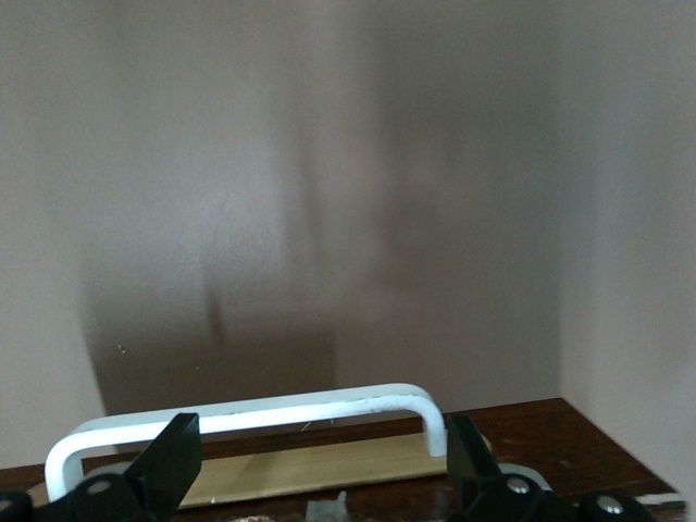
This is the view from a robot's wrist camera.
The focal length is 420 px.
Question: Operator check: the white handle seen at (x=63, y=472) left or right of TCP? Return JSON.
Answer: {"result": "left"}

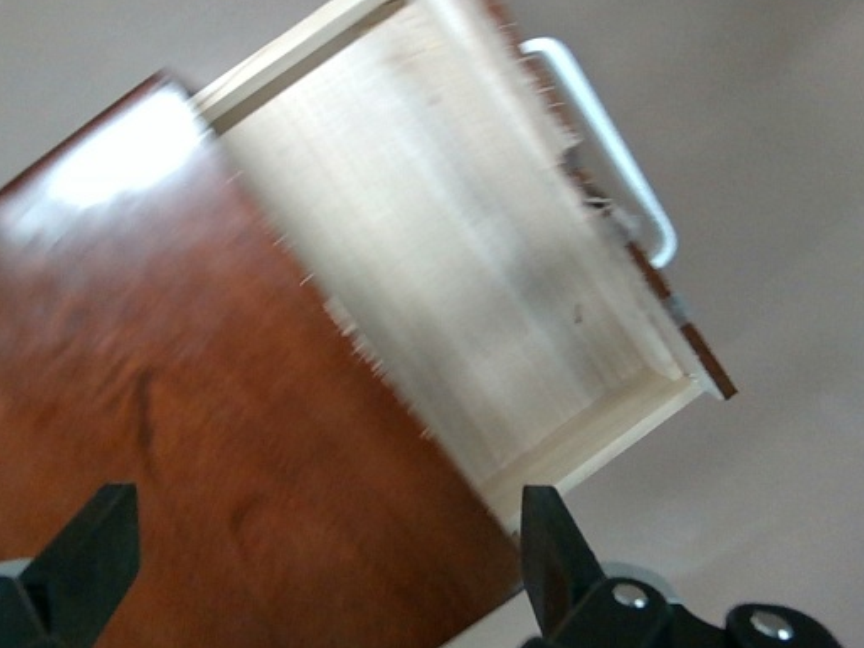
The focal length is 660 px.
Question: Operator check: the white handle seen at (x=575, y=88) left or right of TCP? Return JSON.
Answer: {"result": "right"}

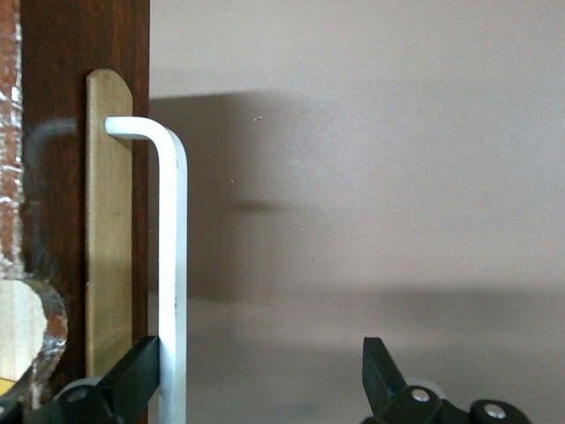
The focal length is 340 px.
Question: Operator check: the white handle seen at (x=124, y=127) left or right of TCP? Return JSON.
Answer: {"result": "left"}

